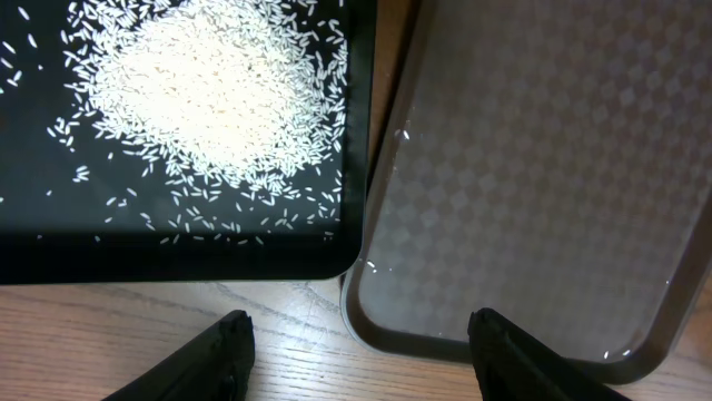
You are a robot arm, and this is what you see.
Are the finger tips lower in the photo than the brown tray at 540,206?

Yes.

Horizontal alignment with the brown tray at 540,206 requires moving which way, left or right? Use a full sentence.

Relative to the end effector, the brown tray at 540,206 falls on the right.

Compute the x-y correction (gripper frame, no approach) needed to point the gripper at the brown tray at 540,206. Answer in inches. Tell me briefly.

Go 5.5 inches to the right and 2.1 inches down.

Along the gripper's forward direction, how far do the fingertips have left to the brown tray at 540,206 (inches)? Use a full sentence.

The remaining forward travel before the fingers are even with the brown tray at 540,206 is 6.9 inches.

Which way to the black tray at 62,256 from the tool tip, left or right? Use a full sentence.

To grasp the black tray at 62,256, the jaws have to slide left.

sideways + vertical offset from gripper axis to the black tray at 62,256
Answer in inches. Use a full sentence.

Move the gripper 7.2 inches to the left and 2.2 inches down.

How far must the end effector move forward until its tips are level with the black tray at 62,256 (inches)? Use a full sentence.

Moving straight along its axis, the tool tip reaches the level of the black tray at 62,256 after 4.5 inches.

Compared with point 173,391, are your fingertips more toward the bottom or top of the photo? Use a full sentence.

The fingertips are closer to the top edge than point 173,391.

